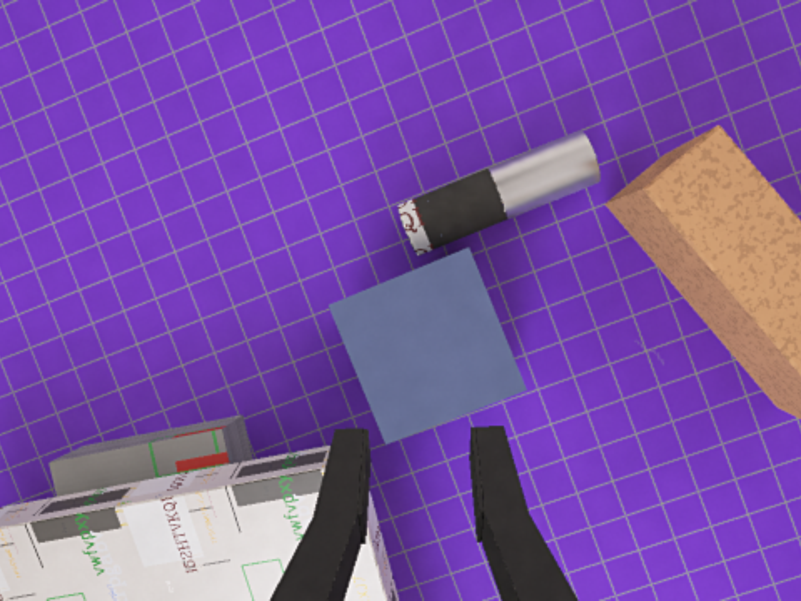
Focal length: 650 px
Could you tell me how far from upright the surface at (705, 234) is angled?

90 deg

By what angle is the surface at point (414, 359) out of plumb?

90 deg

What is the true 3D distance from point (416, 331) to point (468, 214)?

4.6 centimetres

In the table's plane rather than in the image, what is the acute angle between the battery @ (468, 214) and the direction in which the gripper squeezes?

21 deg

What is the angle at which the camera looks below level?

83 deg

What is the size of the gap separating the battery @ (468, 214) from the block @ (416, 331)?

0.4 centimetres

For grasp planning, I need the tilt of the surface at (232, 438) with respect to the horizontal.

89 deg

